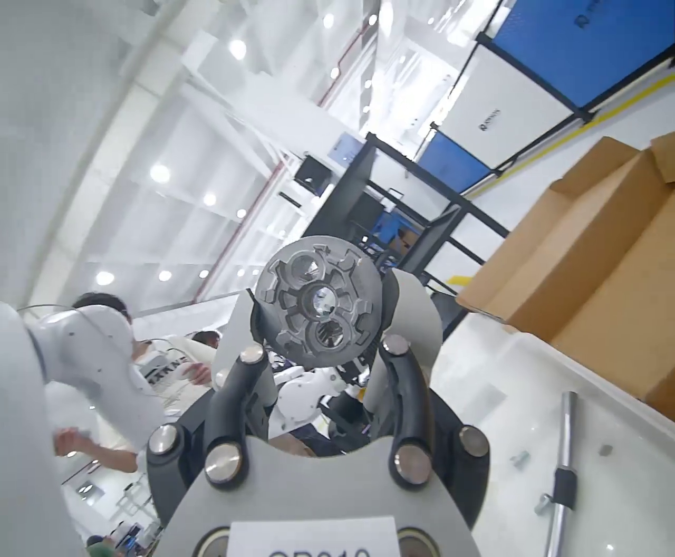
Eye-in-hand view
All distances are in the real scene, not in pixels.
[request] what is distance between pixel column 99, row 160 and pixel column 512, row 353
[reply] 168.9 inches.
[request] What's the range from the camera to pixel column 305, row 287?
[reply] 4.5 inches.
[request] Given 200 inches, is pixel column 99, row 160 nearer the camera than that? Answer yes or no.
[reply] Yes.
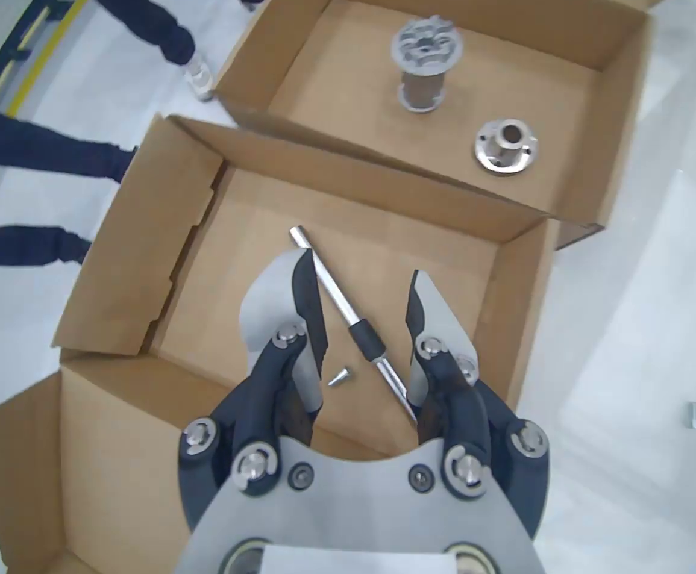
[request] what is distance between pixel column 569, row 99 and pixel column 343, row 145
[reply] 9.6 inches.
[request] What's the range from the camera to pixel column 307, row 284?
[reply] 4.7 inches.
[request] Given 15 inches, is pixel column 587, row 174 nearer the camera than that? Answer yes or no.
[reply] Yes.
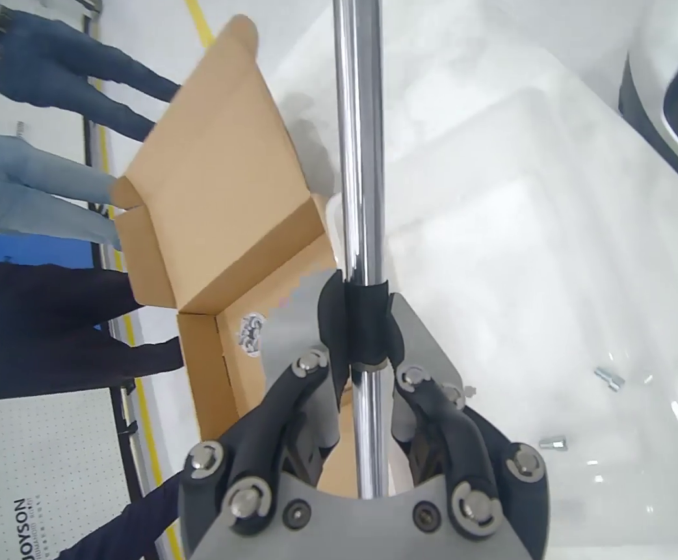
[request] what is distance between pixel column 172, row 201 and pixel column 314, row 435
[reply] 20.1 inches.
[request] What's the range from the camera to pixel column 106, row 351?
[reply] 33.5 inches.
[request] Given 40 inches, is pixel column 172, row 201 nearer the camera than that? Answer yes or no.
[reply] Yes.
